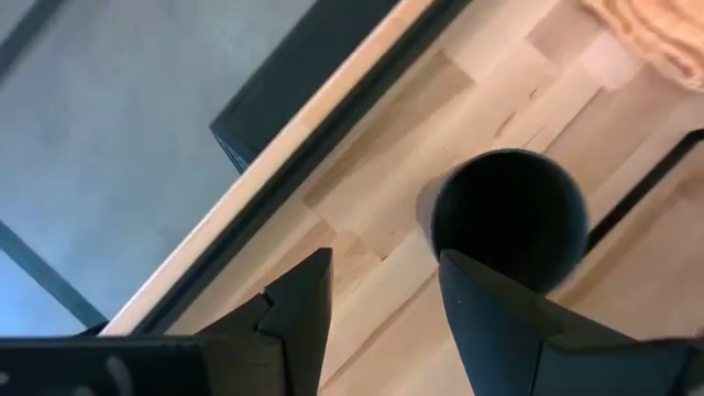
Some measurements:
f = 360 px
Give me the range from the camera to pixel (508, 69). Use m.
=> 0.314
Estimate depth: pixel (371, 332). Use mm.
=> 332
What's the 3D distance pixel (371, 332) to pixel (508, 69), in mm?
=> 269
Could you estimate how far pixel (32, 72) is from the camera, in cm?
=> 129.4
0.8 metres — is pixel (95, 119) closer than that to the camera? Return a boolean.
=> false
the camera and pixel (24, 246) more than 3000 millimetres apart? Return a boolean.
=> false
